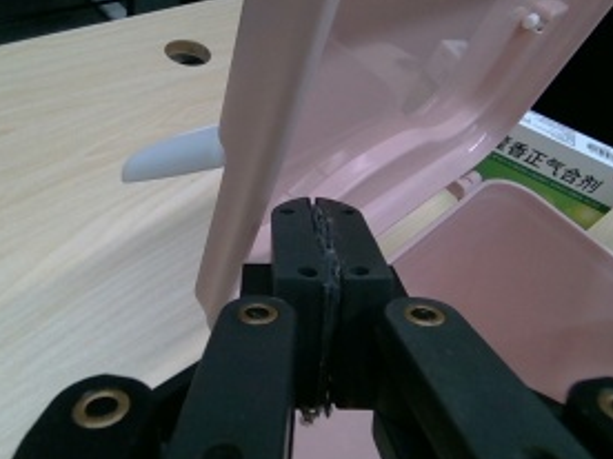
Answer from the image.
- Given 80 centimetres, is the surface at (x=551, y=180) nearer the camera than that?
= Yes
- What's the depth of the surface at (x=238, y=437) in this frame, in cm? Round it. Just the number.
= 5
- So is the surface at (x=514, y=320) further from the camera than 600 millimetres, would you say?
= No
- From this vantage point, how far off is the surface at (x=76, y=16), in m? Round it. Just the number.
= 1.55
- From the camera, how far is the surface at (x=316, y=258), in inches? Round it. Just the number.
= 4
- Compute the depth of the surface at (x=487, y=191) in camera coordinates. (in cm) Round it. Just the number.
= 29
